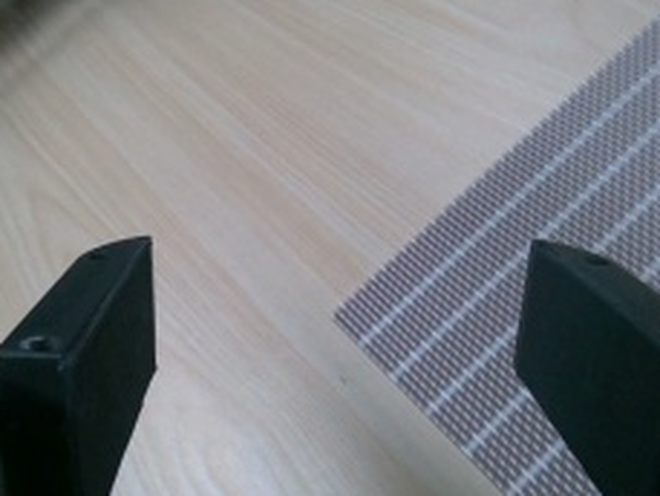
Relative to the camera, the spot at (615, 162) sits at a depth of 17.8 centimeters.
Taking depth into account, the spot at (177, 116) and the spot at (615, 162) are 15.4 centimeters apart.
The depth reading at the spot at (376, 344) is 17.2 centimeters.
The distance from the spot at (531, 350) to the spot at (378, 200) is 10.0 centimeters.
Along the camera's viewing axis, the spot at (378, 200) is 19.4 centimeters out.
